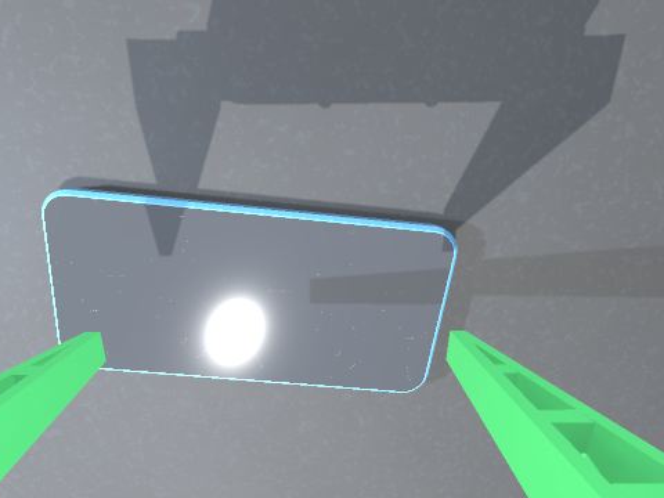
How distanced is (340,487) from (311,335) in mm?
95

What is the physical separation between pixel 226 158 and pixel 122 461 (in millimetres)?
155

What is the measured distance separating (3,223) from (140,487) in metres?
0.140

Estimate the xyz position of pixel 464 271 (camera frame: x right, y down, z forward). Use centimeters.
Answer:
(5.4, 0.9, 13.7)

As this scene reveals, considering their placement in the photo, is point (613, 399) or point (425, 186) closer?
point (425, 186)

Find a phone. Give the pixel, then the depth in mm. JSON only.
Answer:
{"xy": [248, 289], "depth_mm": 123}

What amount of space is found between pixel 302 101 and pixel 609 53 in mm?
107

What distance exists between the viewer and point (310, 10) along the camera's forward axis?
0.347 feet

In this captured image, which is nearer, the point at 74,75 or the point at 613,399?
the point at 74,75

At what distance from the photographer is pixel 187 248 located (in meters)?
0.116

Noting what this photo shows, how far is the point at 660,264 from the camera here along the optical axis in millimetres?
143

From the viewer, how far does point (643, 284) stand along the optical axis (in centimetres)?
14.5

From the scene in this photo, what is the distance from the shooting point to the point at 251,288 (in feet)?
0.403

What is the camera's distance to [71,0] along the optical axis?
0.099 m

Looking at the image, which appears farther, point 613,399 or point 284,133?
point 613,399

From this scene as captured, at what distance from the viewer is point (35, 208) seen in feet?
0.379

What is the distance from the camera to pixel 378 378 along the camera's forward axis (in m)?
0.139

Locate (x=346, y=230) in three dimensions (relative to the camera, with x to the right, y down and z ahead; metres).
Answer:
(0.005, -0.007, 0.119)
